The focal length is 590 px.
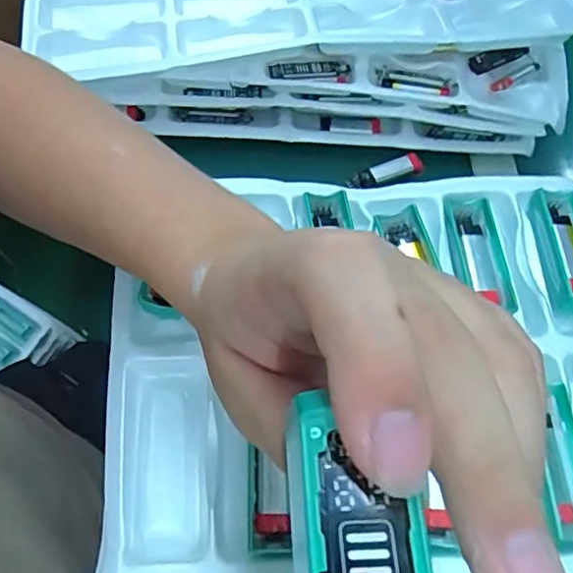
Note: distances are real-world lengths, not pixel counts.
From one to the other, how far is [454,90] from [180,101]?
23.4 cm

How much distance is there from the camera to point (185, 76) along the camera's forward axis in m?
0.478

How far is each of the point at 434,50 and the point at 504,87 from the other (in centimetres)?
7.0

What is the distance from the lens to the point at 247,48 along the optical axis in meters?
0.475

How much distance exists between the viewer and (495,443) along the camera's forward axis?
114 mm

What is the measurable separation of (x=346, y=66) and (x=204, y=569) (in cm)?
39.4

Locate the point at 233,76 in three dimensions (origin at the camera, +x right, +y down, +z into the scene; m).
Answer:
(-0.044, -0.176, 0.481)

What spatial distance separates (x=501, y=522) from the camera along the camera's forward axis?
0.110m

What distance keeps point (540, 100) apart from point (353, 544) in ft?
1.719

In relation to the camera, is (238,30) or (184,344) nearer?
(184,344)

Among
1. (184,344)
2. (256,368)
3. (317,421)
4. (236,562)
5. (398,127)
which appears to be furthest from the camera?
(398,127)

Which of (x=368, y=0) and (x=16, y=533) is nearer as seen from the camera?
(x=16, y=533)

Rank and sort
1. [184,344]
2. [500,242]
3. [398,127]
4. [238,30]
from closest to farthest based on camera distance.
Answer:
[184,344], [500,242], [238,30], [398,127]

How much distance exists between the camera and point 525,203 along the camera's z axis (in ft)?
1.296

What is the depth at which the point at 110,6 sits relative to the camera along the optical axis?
49.0 cm

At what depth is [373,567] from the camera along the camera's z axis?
10.7 centimetres

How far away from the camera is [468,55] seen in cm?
50.8

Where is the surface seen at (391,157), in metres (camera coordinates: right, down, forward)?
(0.094, -0.117, 0.534)

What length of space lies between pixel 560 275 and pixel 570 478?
0.390 ft

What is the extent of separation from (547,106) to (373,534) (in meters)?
0.511

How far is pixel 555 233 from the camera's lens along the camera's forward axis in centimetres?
38.5

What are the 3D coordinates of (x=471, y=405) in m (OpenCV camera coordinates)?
(0.035, 0.022, 0.118)

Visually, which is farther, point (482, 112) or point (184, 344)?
point (482, 112)
